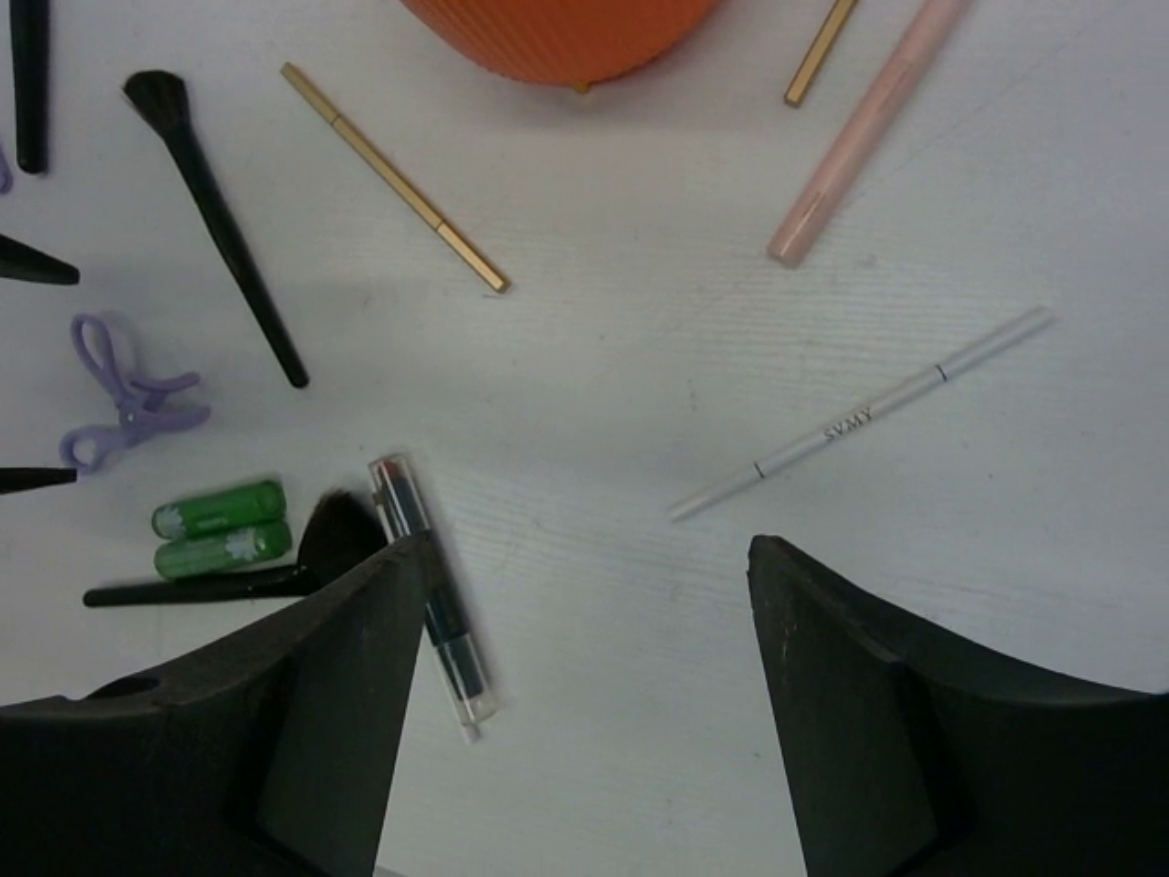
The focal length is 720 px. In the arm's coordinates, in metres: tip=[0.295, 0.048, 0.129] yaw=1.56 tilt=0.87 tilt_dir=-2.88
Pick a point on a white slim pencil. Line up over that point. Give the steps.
White slim pencil: pixel (1032, 320)
Going straight down, the gripper lands at: (696, 496)
Offset right in the image ~ 0.119 m
Offset up in the image ~ 0.064 m
Image right, in the arm's axes = (cos(yaw), sin(yaw)) = (cos(1.56), sin(1.56)) = (0.011, 1.000)
Image up, in the arm's axes = (-sin(yaw), cos(yaw)) = (-1.000, 0.011)
Move = offset right * image right + offset up * image up = 0.119 * (0.011, 1.000) + 0.064 * (-1.000, 0.011) = (-0.063, 0.120) m
Goal = tip + move = (0.295, 0.048) + (-0.063, 0.120) = (0.232, 0.168) m
Distance to move = sqrt((-0.063)**2 + 0.120**2) = 0.136 m
Lined up before the move (within 0.02 m)? 0.136 >= 0.02, so no
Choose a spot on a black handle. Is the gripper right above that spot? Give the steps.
Black handle: pixel (282, 580)
Going straight down, the gripper lands at: (696, 496)
Offset right in the image ~ -0.190 m
Offset up in the image ~ -0.041 m
Image right, in the arm's axes = (cos(yaw), sin(yaw)) = (cos(1.56), sin(1.56)) = (0.011, 1.000)
Image up, in the arm's axes = (-sin(yaw), cos(yaw)) = (-1.000, 0.011)
Move = offset right * image right + offset up * image up = -0.190 * (0.011, 1.000) + (-0.041) * (-1.000, 0.011) = (0.039, -0.190) m
Goal = tip + move = (0.295, 0.048) + (0.039, -0.190) = (0.334, -0.142) m
Distance to move = sqrt(0.039**2 + (-0.190)**2) = 0.194 m
Lined up (within 0.02 m)? 0.194 >= 0.02, so no
